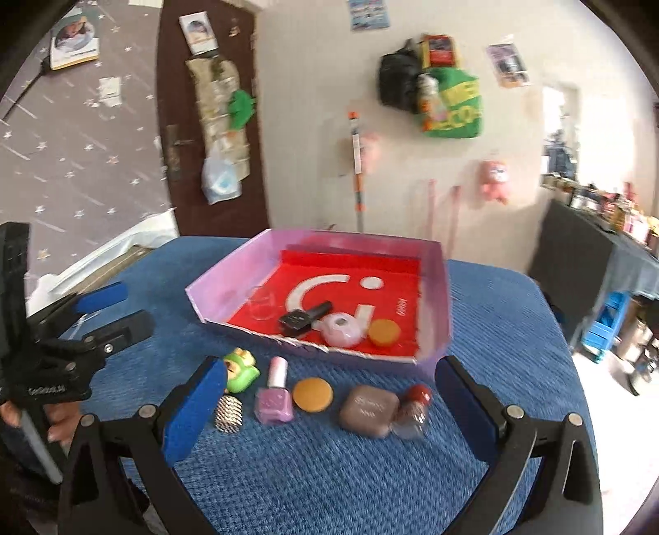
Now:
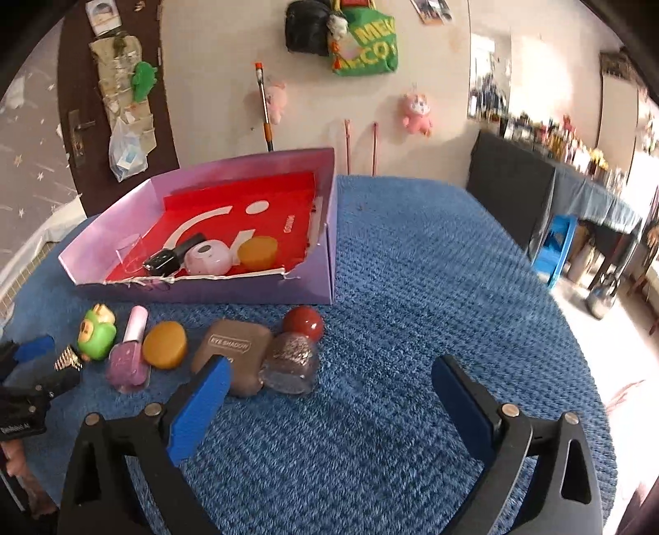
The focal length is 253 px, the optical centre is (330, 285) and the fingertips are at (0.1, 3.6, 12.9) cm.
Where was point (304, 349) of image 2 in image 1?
[422, 412]
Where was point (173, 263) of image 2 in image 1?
[308, 325]
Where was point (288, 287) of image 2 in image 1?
[411, 369]
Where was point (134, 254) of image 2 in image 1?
[257, 301]
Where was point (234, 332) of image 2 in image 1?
[373, 396]
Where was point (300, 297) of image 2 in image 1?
[415, 375]
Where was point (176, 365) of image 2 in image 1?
[320, 411]
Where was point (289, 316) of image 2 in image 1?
[413, 390]
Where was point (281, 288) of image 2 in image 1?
[405, 368]
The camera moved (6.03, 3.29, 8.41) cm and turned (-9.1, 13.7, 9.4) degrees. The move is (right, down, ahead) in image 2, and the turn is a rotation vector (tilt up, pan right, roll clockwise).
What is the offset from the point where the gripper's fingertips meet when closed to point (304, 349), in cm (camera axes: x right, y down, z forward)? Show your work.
Match in image 1: (422, 412)
Lens distortion: too large to triangulate
Depth ≈ 13.3 cm
Right of the camera = (x - centre x) * depth / focal length = (304 - 330) * 13.3 / 253 = -1.4 cm
Down from the camera = (y - centre y) * depth / focal length = (349 - 285) * 13.3 / 253 = 3.4 cm
From the fingertips = (right, down, depth) - fingertips = (-1.4, 3.4, 13.3) - (0.1, 3.6, 12.9) = (-1.5, -0.2, 0.4) cm
Is that point where the fingertips would close? yes
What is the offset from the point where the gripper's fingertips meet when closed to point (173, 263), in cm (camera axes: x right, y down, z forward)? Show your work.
Match in image 1: (308, 325)
Lens distortion: too large to triangulate
Depth ≈ 21.6 cm
Right of the camera ≈ -15.6 cm
Down from the camera ≈ -2.3 cm
From the fingertips = (right, down, depth) - fingertips = (-15.6, -2.3, 21.6) - (0.1, 3.6, 12.9) = (-15.7, -5.9, 8.7) cm
Is that point where the fingertips would close? no
